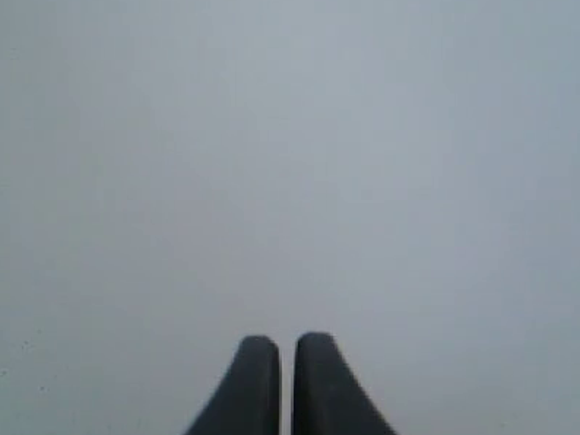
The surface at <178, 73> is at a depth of 67.9 centimetres.
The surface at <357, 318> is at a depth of 71.2 centimetres.
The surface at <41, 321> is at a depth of 74.3 centimetres.
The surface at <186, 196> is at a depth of 70.5 centimetres.
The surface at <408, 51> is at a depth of 65.8 centimetres.
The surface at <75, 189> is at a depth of 71.3 centimetres.
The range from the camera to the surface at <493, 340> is 69.8 centimetres.
